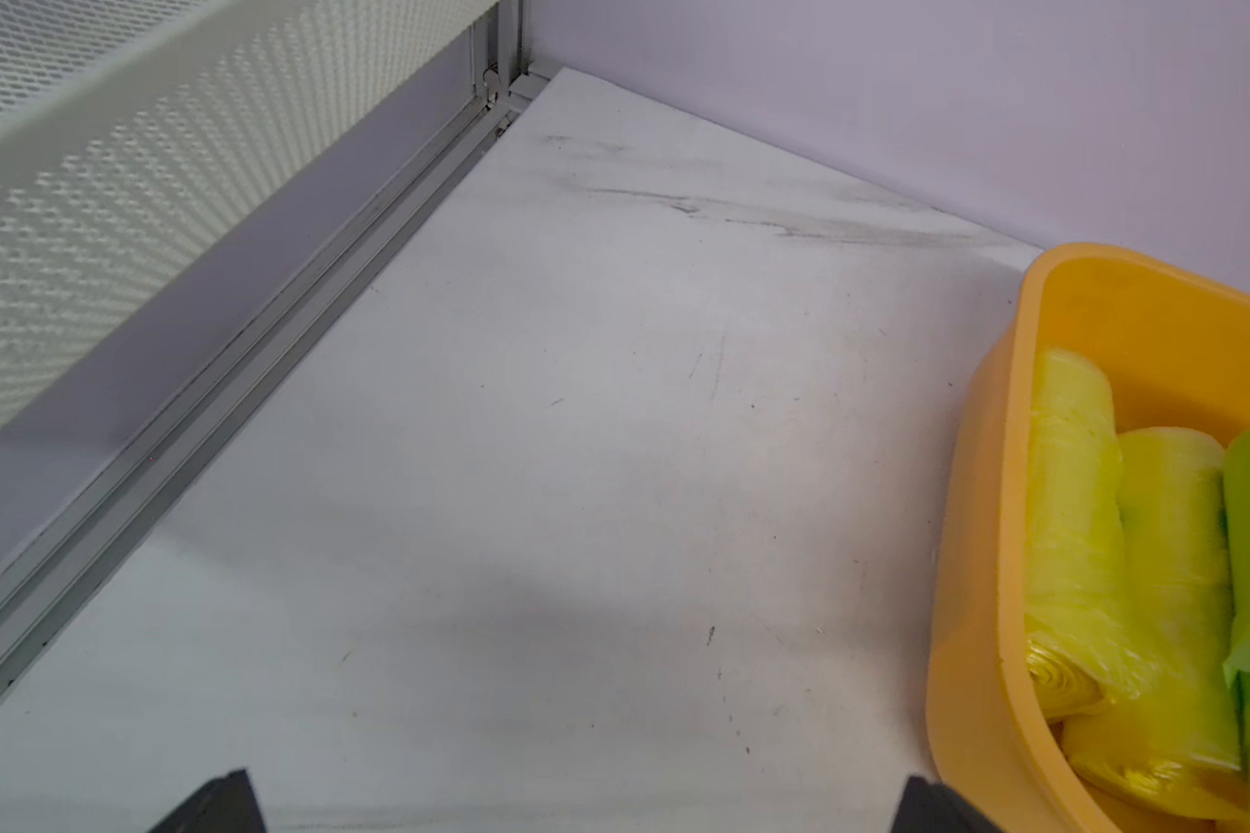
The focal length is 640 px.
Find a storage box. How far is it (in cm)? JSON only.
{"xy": [1211, 359], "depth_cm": 28.4}
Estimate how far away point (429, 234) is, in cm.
33.2
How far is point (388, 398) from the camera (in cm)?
27.7
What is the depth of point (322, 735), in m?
0.206
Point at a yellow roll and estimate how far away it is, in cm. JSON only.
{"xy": [1154, 749], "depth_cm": 19.1}
